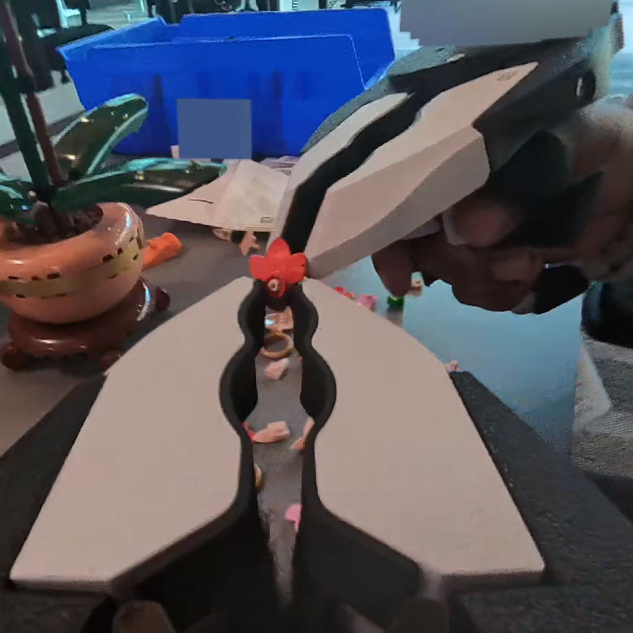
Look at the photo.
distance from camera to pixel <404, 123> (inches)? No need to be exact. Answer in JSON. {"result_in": 7}
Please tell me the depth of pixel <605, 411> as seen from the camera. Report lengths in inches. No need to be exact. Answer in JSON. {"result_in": 47}
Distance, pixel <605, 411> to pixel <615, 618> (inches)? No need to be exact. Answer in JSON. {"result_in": 51}
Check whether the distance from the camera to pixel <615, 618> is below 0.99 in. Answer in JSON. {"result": false}
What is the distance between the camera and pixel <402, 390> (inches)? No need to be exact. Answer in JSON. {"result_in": 4}
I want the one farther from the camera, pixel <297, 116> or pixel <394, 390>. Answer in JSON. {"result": "pixel <297, 116>"}
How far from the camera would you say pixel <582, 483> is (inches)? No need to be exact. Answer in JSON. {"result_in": 3}
